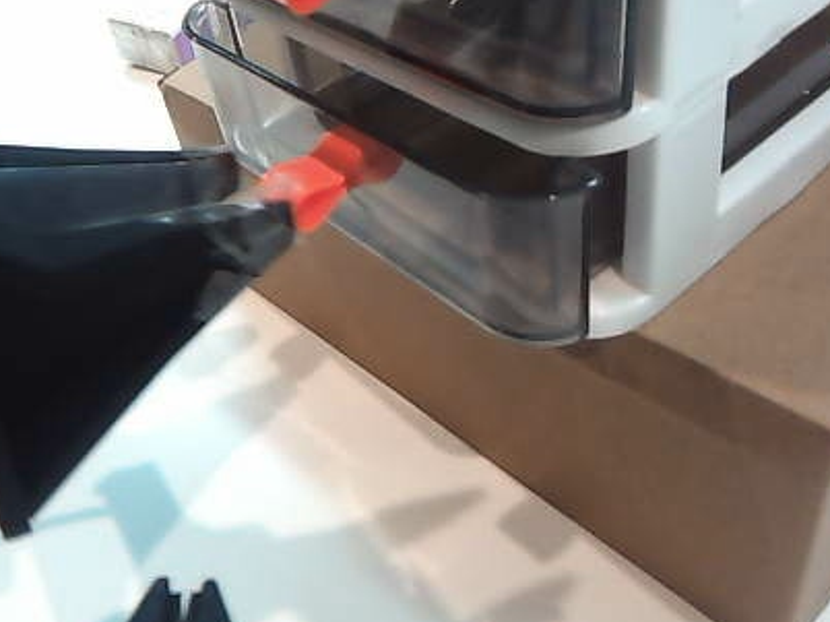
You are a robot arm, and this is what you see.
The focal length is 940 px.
Q1. The lowest handle at (306, 193), left or right of the fingertips, and how much?
A1. It's 0.013 m to the right.

Q2. If we only count the gripper's forward direction, how far is the lowest handle at (306, 193) from the fingertips?
A2. About 0.129 m.

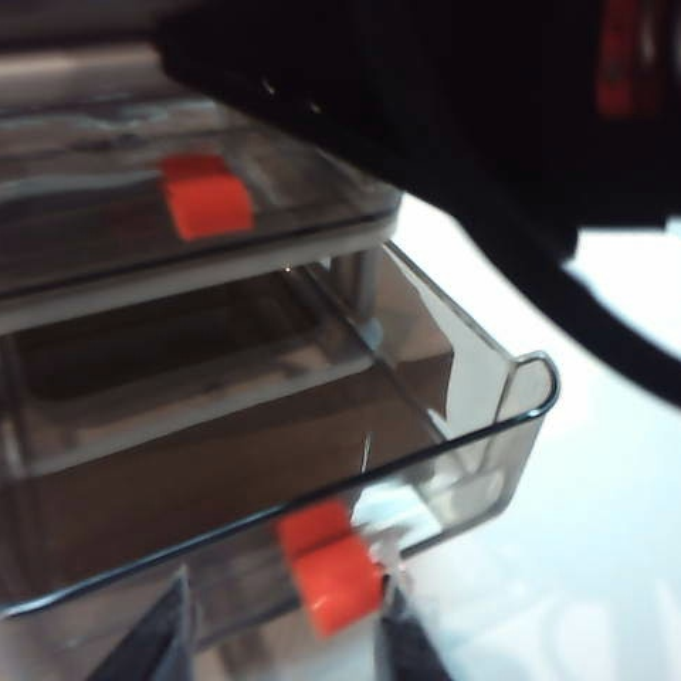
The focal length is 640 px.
Q3. The orange-red handle at (331, 569), left or right of the fingertips, and how much?
A3. It's 0.005 m to the right.

Q4. If we only count the gripper's forward direction, how far is the orange-red handle at (331, 569) from the fingertips?
A4. About 0.029 m.

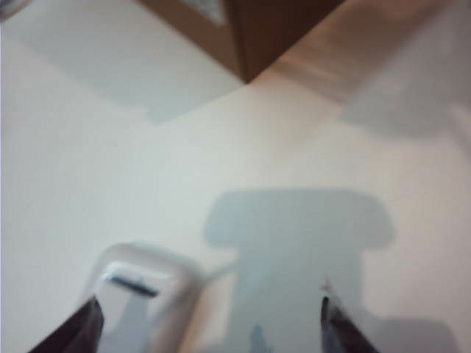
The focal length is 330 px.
Q5. The earphone case at (140, 294), left or right of the fingertips, and how much?
A5. It's 0.032 m to the left.

Q6. If we only count the gripper's forward direction, how far is the earphone case at (140, 294) from the fingertips?
A6. About 0.030 m.

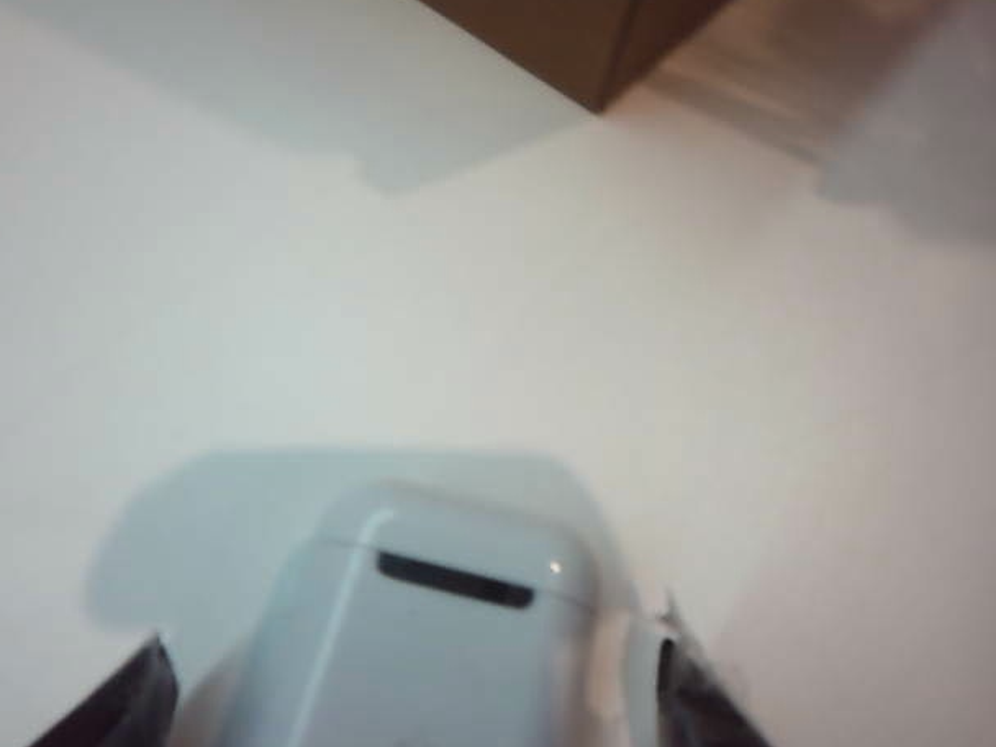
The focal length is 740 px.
Q7. If we only count the gripper's forward direction, how far is the white earphone case at (415, 649) from the fingertips?
A7. About 0.007 m.

